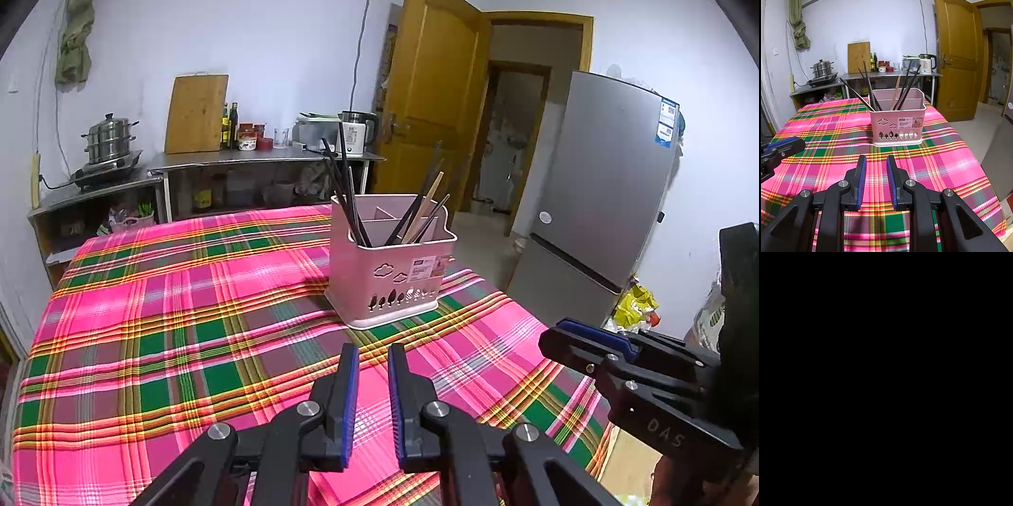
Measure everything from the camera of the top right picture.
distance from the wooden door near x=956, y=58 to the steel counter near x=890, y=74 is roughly 3.0ft
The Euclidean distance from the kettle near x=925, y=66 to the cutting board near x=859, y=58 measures 2.9ft.
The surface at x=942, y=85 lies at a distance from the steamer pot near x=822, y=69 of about 5.0ft.
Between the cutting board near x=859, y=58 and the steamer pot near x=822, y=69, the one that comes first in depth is the steamer pot.
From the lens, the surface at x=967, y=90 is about 5.1ft away.
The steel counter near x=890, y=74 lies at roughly 4.4ft from the camera.
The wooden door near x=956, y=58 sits 4.2ft from the camera.
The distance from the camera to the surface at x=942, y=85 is 4.8ft.
